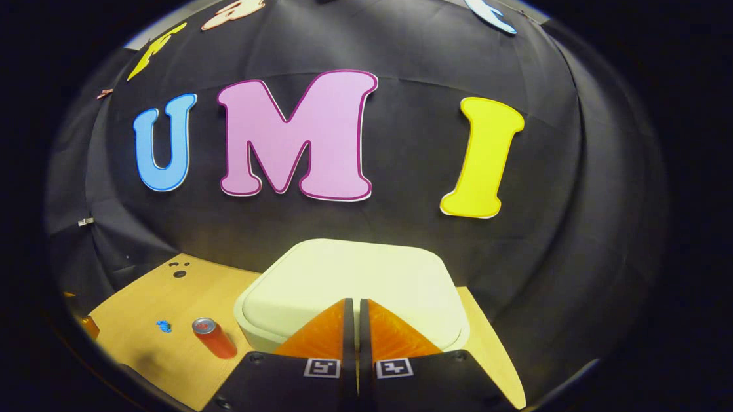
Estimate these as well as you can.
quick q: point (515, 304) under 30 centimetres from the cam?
no
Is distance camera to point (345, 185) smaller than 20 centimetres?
no
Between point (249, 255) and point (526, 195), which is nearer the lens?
The nearer one is point (526, 195).
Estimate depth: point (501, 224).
Looks like 44.9 centimetres.
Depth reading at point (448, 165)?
40.1 centimetres, roughly.
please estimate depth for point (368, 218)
I'd estimate 45.7 centimetres.
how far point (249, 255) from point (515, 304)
89.7 centimetres
